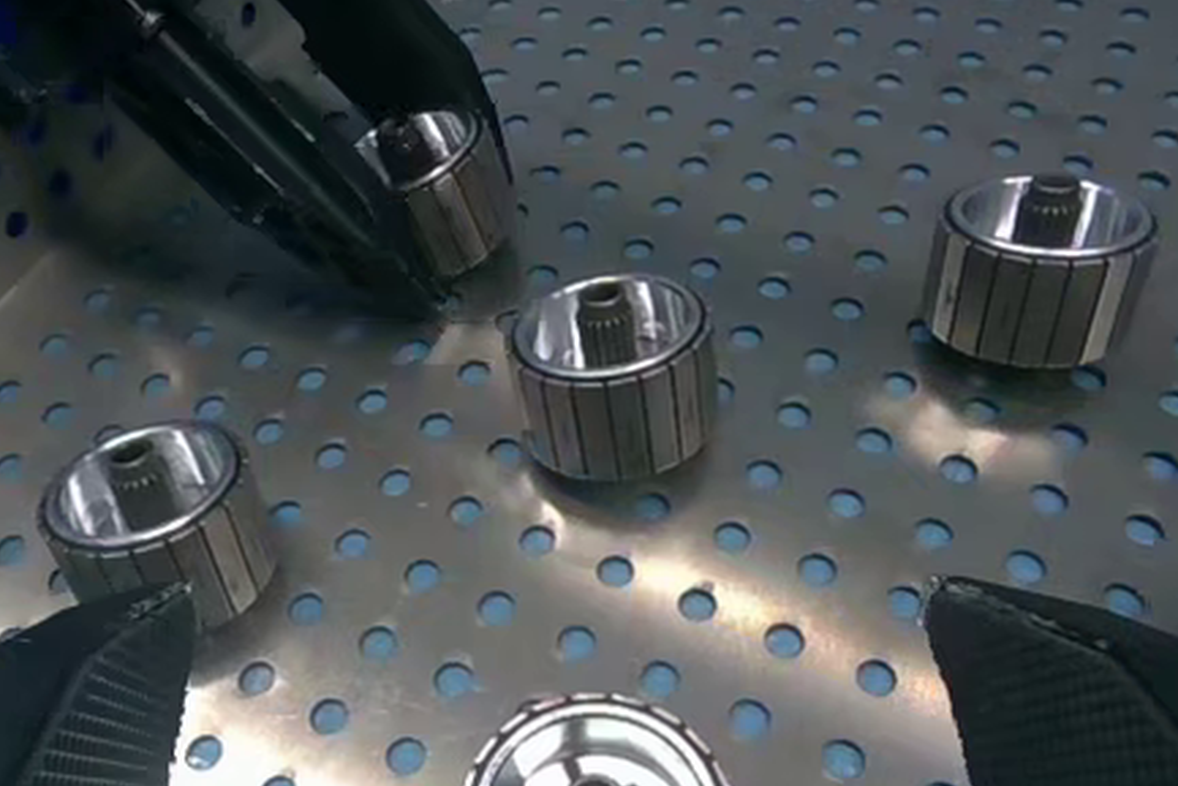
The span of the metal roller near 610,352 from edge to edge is 35 mm.
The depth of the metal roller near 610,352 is 200 mm.
